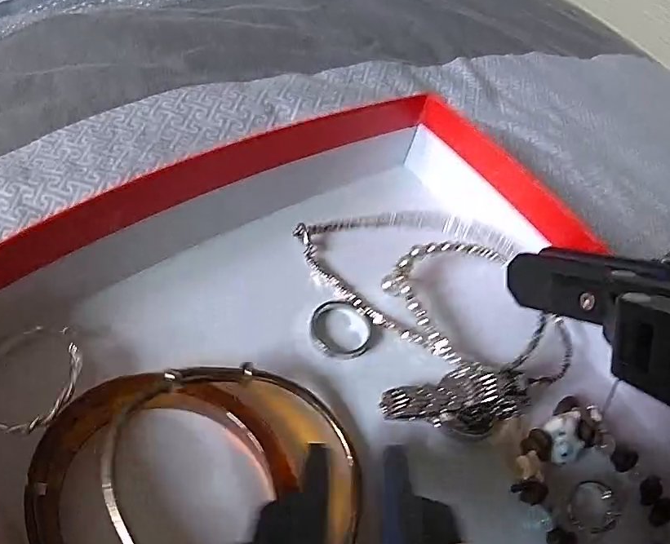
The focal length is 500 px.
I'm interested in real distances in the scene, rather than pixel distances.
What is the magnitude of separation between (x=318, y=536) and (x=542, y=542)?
0.285 feet

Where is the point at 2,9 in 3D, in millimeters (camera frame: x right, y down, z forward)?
(-266, -220, 299)

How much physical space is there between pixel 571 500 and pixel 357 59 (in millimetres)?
251

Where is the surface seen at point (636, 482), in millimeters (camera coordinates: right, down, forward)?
(107, 71, 143)

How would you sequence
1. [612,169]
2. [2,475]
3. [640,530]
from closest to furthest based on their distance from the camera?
[2,475] → [640,530] → [612,169]

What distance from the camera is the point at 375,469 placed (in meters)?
0.135

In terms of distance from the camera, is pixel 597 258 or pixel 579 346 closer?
pixel 597 258

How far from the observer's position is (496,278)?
0.188 metres

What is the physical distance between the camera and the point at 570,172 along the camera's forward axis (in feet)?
0.809

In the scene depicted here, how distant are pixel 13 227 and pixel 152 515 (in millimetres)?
120

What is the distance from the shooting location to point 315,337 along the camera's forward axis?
6.16 inches

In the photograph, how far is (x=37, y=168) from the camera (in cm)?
18.3

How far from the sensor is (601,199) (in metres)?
0.237

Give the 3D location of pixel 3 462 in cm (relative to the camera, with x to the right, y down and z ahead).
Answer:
(-9.2, 4.9, 10.8)

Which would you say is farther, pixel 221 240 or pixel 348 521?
pixel 221 240

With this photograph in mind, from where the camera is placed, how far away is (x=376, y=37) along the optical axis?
307 mm

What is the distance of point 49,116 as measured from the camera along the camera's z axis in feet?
0.677

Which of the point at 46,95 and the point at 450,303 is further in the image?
the point at 46,95

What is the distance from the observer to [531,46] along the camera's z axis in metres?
0.363

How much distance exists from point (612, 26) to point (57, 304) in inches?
52.98

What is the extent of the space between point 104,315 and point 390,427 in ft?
0.312

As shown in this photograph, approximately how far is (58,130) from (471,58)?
0.852ft

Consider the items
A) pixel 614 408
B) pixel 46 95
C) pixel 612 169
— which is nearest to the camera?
pixel 614 408
